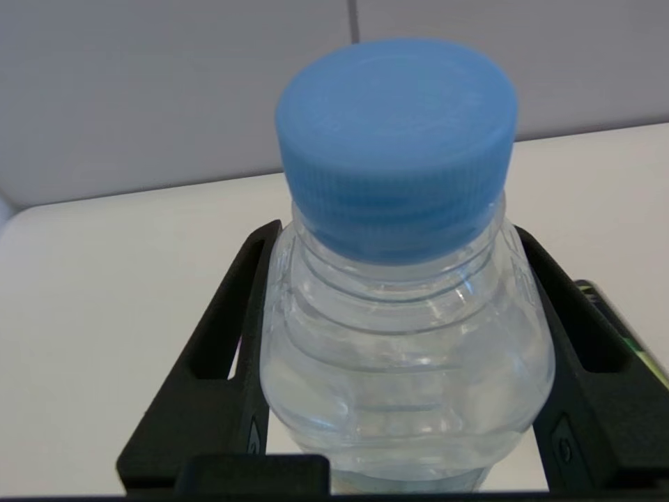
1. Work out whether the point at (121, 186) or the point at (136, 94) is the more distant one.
point at (121, 186)
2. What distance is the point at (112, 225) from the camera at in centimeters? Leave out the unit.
49.4
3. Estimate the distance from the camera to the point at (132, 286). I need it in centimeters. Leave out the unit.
43.5
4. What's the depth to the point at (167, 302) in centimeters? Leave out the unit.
41.7
